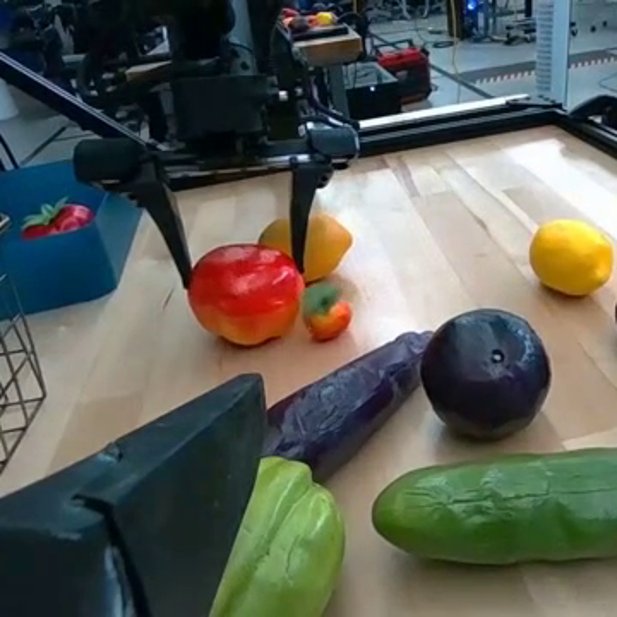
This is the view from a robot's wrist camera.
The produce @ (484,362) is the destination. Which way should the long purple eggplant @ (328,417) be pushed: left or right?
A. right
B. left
A

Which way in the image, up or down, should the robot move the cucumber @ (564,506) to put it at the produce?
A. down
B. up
B

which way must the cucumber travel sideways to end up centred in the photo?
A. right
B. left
B

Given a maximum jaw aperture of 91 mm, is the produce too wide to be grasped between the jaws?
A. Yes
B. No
B

